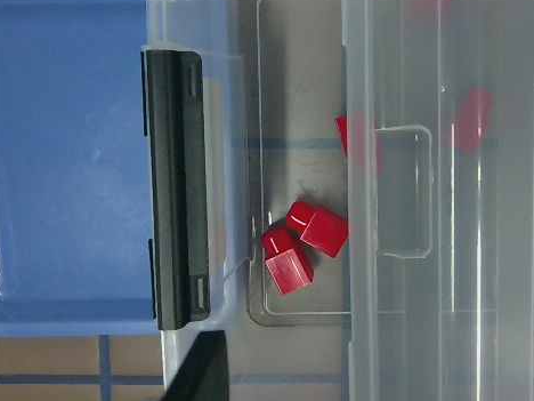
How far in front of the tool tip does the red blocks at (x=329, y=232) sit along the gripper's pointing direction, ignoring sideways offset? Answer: Around 30.5 cm forward.
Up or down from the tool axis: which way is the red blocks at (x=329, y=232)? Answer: You'd move down.
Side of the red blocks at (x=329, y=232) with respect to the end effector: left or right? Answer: Confirmed: left.
